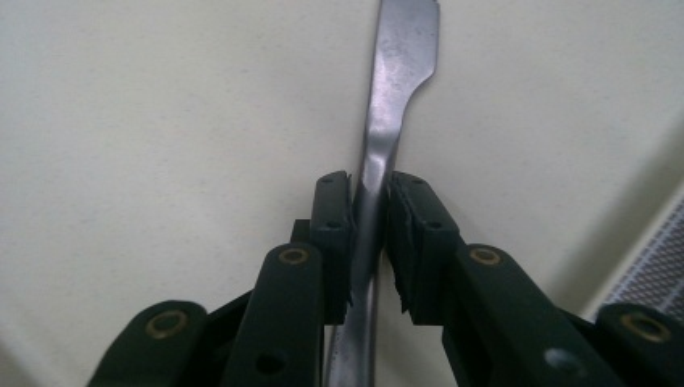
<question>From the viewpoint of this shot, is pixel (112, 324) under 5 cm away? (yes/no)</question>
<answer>No.</answer>
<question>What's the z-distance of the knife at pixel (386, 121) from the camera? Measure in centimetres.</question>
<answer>9.6 cm.</answer>
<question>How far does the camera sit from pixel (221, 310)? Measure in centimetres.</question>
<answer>6.5 cm.</answer>
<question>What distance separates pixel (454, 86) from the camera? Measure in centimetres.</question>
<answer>11.8 cm.</answer>
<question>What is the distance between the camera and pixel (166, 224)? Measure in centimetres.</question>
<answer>11.2 cm.</answer>
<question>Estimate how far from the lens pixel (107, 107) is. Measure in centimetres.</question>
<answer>11.7 cm.</answer>
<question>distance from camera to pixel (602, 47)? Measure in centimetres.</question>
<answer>12.0 cm.</answer>
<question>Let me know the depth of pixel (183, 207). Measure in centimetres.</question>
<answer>11.2 cm.</answer>
